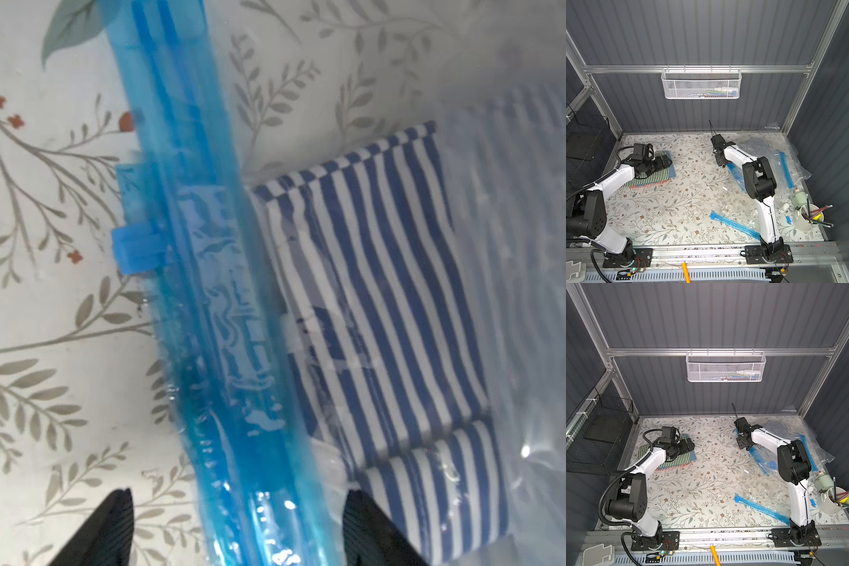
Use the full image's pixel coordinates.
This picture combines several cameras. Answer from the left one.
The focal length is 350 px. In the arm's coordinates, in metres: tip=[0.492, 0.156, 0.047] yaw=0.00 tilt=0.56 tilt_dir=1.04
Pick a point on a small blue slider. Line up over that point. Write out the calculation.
Small blue slider: pixel (134, 251)
Where the gripper would land: (223, 471)
Offset right in the image ≈ -0.030 m
Offset up in the image ≈ 0.069 m
Image right, in the arm's axes = (cos(yaw), sin(yaw)) = (cos(0.00), sin(0.00)) = (1.000, 0.000)
Image up, in the arm's axes = (-sin(yaw), cos(yaw)) = (0.000, 1.000)
Move = offset right × image right + offset up × image up = -0.030 × (1.000, 0.000) + 0.069 × (0.000, 1.000) = (-0.030, 0.069) m
Target = tip + move = (0.492, 0.156) + (-0.030, 0.069) = (0.462, 0.225) m
Distance to move = √((-0.030)² + 0.069²) = 0.075 m
Lined up before moving (within 0.02 m)? 0.075 ≥ 0.02, so no
